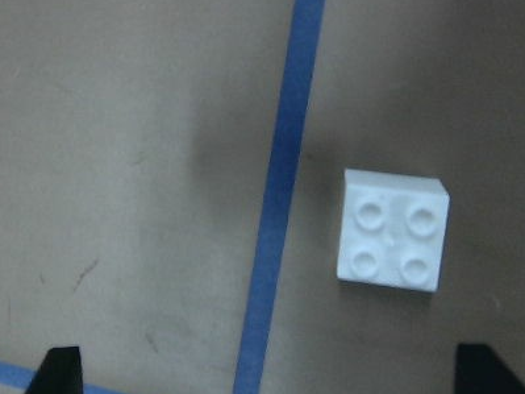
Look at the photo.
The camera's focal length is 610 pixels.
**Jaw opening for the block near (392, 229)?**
3.2 cm

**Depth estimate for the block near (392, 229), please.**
19.6 cm

